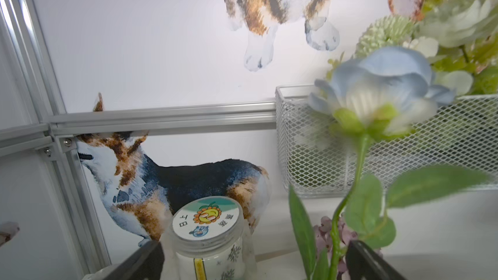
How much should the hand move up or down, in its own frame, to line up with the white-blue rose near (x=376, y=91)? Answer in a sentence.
For the arm to point straight at the white-blue rose near (x=376, y=91), its up/down shift in gripper coordinates is 56 mm up.

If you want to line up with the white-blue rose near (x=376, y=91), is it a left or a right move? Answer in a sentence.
To bring the tool in line with the white-blue rose near (x=376, y=91), nudge it right.

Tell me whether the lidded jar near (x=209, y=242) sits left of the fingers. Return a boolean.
True

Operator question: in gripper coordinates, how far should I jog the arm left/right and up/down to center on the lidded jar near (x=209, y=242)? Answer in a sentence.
To center the lidded jar near (x=209, y=242) on the tool axis, the gripper moves 46 mm left and 81 mm down.

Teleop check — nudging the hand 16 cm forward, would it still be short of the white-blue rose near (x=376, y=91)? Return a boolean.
False

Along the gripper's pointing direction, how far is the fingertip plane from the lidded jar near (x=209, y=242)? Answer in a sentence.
The forward offset of the lidded jar near (x=209, y=242) from the gripper's fingertips along the tool axis is 66 mm.

